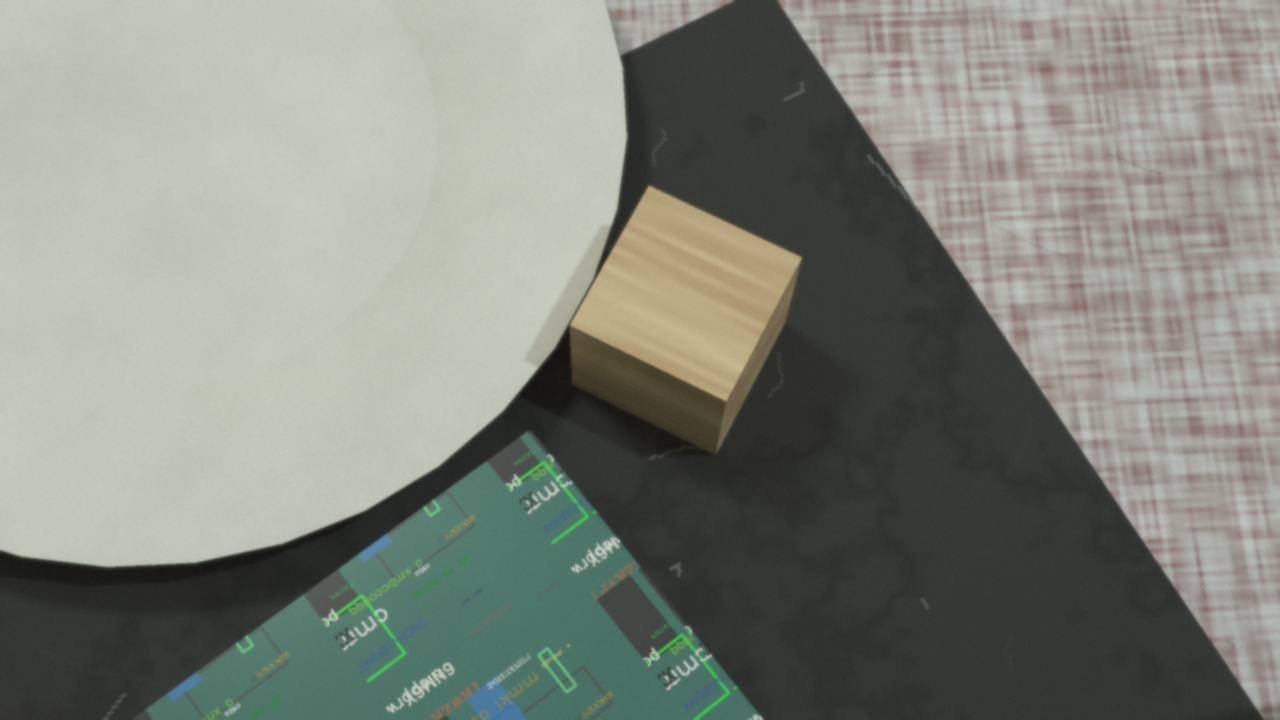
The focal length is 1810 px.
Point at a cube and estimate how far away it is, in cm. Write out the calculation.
Position in the image: (681, 319)
Edges: (633, 413), (726, 223)
Size in pixels = sqrt((726 - 633)^2 + (413 - 223)^2) = 212 px
True size ≈ 5.6 cm
Depth = focal length * true size / size in pixels = 1810 * 5.6 / 212 = 47.8 cm
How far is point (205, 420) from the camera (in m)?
0.462
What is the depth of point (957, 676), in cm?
45.1
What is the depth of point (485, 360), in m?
0.462
